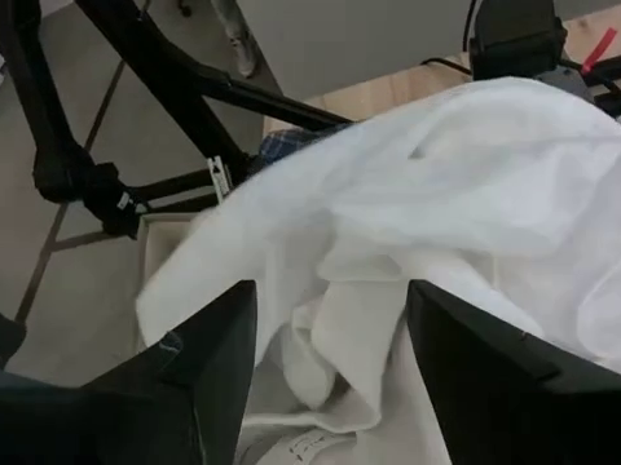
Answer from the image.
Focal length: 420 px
Would you say the point at [44, 262] is behind the point at [202, 109], depth-wise, from the camera's view? Reply YES or NO.
=> YES
Tell me which of the point at [249, 165] and the point at [17, 444] sits nearer to the lens.
=> the point at [17, 444]
Work out how far the point at [23, 282] is from the camera's viewpoint. [mm] A rough figure will do.
=> 2301 mm
what depth is the point at [325, 30] at
[mm] A rough figure will do.
=> 1489 mm
the camera and the point at [421, 292] less than 230 mm apart? Reply YES or NO.
=> YES
